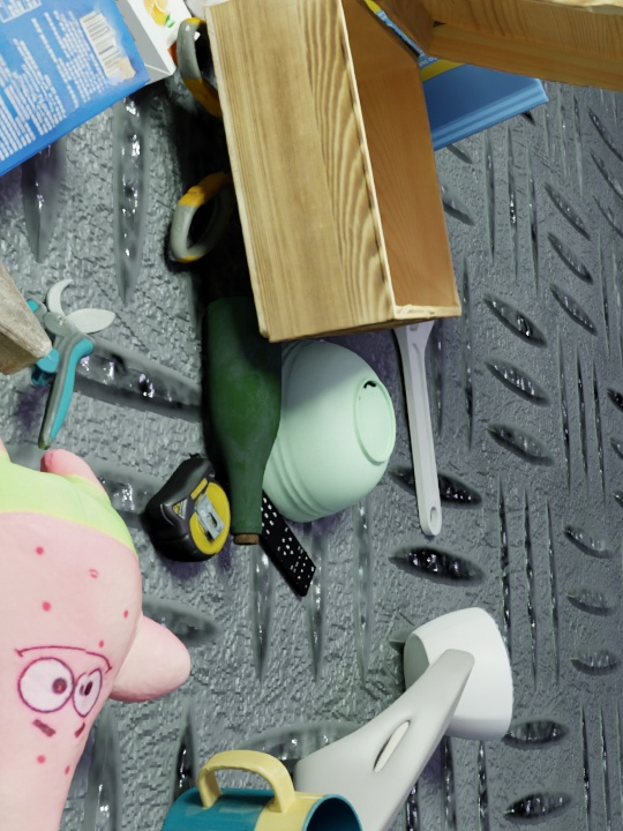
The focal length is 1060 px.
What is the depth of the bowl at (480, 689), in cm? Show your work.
Edge pixels: (470, 607), (470, 739)
Physical size: about 11.6 cm
Apparent size = 739 - 607 = 132 px
Depth = focal length * physical size / apparent size = 1060 * 11.6 / 132 = 93.2 cm
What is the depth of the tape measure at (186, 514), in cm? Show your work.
Edge pixels: (194, 453), (194, 561)
Physical size: about 7.2 cm
Apparent size = 561 - 453 = 108 px
Depth = focal length * physical size / apparent size = 1060 * 7.2 / 108 = 70.7 cm
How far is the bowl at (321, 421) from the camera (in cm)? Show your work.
Edge pixels: (321, 340), (321, 519)
Physical size: about 14.1 cm
Apparent size = 519 - 340 = 179 px
Depth = focal length * physical size / apparent size = 1060 * 14.1 / 179 = 83.5 cm
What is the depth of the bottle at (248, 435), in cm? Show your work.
Edge pixels: (243, 297), (243, 544)
Physical size: about 17.5 cm
Apparent size = 544 - 297 = 247 px
Depth = focal length * physical size / apparent size = 1060 * 17.5 / 247 = 75.1 cm
